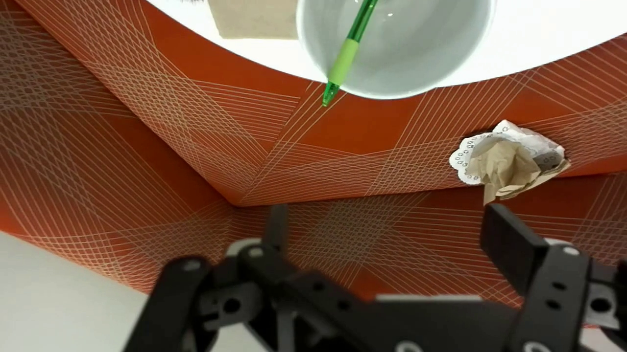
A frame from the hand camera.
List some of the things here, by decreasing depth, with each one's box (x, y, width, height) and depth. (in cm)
1. crumpled brown paper: [466, 136, 104, 69], 83.4 cm
2. white paper doily: [449, 120, 115, 65], 83.1 cm
3. white bowl: [296, 0, 200, 99], 28.8 cm

